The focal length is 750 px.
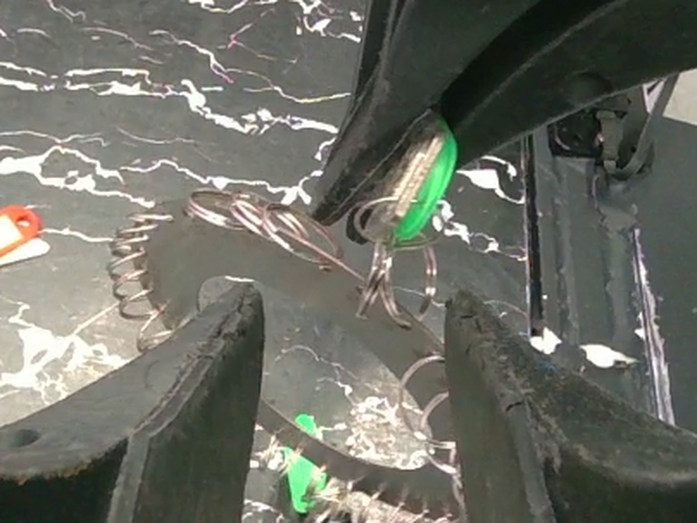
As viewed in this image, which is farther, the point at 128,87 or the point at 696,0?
the point at 128,87

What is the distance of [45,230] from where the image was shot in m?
0.368

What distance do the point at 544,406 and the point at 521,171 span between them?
0.381 metres

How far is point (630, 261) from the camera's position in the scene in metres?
0.439

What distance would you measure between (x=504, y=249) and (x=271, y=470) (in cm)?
17.7

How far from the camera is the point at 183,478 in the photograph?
0.275ft

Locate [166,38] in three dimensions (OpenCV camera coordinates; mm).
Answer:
(-108, -133, 437)

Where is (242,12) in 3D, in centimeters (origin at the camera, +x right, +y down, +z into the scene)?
(-6.6, -15.6, 45.8)

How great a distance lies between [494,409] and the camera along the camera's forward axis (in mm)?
92

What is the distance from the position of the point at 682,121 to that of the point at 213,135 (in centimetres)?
31.6

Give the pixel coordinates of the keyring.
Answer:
(221, 263)

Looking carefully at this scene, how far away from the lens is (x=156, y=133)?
40.7 centimetres

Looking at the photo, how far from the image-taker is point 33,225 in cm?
36.6

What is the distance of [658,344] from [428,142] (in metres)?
0.322

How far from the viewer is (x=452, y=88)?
0.479 ft

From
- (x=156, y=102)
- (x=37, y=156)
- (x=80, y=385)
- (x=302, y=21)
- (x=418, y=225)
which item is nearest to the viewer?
(x=418, y=225)

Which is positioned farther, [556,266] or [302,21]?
[302,21]

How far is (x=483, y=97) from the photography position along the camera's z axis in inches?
5.43
